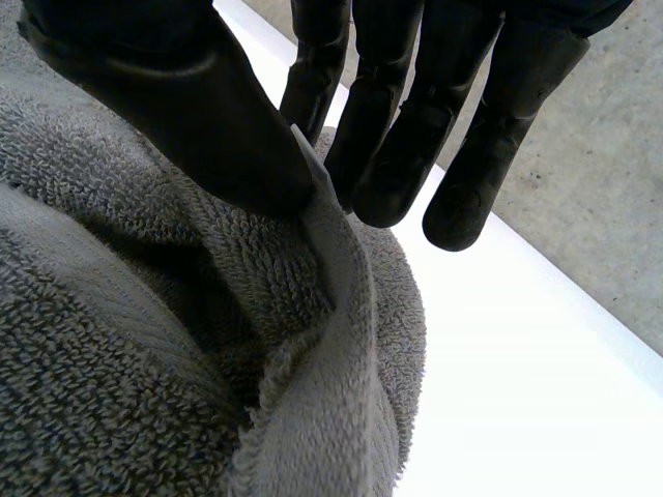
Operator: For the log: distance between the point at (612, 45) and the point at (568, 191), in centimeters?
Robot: roughly 18 centimeters
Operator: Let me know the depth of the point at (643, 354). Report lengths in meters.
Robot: Approximately 0.49 meters.
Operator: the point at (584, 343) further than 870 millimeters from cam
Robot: No.
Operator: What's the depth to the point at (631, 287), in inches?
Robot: Somewhere near 21 inches.
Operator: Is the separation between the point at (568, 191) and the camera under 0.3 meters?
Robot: No.
